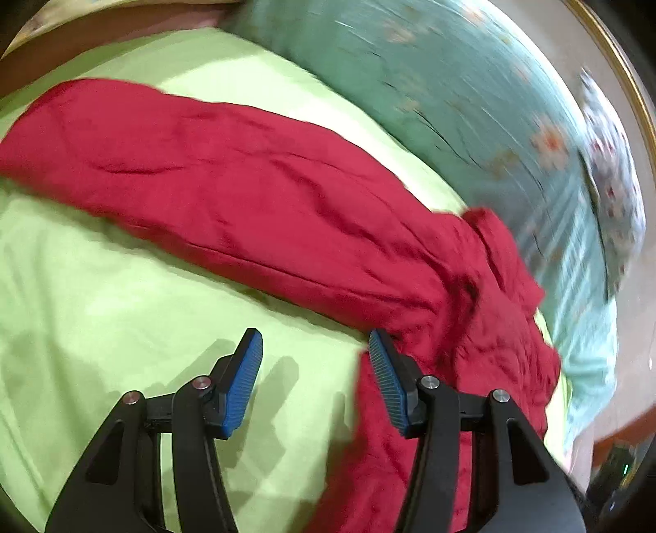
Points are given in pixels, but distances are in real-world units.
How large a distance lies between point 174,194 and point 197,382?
10.2 centimetres

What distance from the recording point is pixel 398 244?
0.181m

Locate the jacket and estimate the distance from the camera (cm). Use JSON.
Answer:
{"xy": [254, 197], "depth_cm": 14.6}

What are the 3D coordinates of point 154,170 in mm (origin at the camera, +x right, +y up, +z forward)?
(-95, 57, 120)

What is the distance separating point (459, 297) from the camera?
0.190 meters

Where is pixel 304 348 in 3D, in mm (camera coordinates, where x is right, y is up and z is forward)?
(-7, -49, 148)

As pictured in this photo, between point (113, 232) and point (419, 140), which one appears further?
point (419, 140)

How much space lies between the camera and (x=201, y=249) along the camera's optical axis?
0.402 feet

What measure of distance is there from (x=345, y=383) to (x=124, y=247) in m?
0.159

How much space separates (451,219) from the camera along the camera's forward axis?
0.274m

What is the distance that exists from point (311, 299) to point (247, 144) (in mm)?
117

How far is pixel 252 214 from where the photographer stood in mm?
141

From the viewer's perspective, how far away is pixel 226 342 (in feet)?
0.409

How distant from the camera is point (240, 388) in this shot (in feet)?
0.262

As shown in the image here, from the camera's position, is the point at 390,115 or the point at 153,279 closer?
the point at 153,279

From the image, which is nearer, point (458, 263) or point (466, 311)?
point (466, 311)

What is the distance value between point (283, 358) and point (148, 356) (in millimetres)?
75

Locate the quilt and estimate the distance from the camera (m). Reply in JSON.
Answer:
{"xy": [451, 94], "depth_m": 0.278}

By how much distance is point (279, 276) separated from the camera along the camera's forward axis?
139 mm
